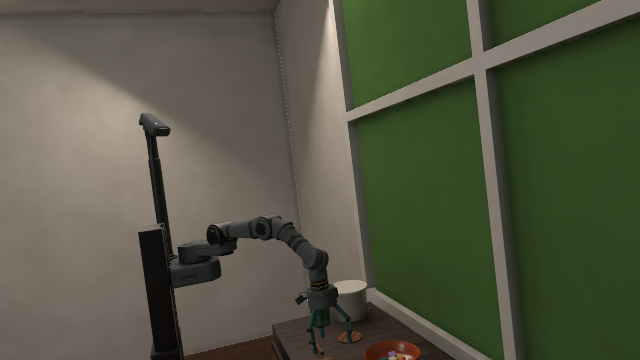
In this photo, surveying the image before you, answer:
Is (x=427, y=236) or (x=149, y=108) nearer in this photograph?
(x=427, y=236)

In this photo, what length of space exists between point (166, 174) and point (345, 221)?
1.762 metres

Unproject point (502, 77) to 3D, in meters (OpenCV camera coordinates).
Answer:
(0.513, -0.288, 1.154)

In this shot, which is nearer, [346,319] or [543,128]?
[543,128]

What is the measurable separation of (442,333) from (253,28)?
124.49 inches

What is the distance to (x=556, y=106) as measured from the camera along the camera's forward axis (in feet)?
3.276

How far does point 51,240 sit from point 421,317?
3.034m

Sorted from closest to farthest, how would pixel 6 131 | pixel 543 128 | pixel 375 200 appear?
pixel 543 128 → pixel 375 200 → pixel 6 131

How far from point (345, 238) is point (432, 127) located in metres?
1.397

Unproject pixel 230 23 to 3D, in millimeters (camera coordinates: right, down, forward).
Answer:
(-814, -1423, 3730)

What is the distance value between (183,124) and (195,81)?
399 millimetres

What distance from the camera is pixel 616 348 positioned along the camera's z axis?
93.0 centimetres

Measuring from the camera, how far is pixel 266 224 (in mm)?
1480

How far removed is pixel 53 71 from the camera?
130.67 inches

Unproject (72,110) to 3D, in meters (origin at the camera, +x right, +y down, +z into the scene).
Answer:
(-2.027, -0.569, 3.359)

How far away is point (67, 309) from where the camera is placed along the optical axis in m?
3.351

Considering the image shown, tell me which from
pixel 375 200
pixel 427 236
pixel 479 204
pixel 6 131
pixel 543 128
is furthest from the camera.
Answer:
pixel 6 131

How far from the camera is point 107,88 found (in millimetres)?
3435

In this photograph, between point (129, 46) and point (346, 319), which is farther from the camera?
point (129, 46)

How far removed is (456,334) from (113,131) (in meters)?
3.111

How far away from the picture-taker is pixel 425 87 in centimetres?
146.3

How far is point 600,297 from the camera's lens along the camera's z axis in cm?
95.1

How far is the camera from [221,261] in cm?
370.9
